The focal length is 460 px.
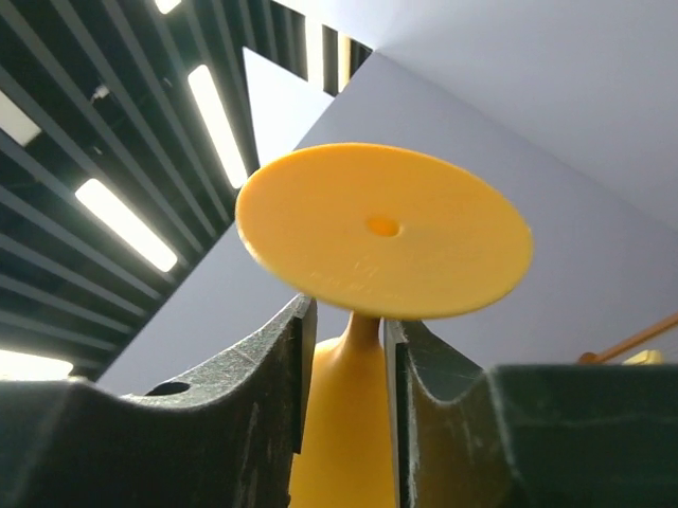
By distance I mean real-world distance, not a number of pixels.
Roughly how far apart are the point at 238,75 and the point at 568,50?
7.843 feet

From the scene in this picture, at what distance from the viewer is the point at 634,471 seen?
0.098 ft

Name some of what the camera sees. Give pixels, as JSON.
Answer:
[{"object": "thin stem", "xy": [364, 327]}]

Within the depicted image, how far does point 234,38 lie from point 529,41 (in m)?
2.247

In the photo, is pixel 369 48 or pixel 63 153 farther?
pixel 63 153

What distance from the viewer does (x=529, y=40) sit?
2.017 feet

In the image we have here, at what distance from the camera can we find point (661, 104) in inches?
22.05

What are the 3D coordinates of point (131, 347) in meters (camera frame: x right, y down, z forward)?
(-0.326, 0.148, 0.744)

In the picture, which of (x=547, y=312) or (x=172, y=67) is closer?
(x=547, y=312)

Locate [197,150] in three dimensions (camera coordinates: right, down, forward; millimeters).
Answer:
(-851, -625, 2831)

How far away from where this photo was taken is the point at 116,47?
6.595ft

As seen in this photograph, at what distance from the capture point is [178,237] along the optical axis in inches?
123.61

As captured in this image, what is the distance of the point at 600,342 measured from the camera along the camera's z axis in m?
0.696

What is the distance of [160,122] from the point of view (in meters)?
2.453

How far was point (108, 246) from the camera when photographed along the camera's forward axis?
8.717 ft

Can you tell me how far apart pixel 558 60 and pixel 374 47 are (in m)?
0.355

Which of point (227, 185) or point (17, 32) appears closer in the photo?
point (17, 32)

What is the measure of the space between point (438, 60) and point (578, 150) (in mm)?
278
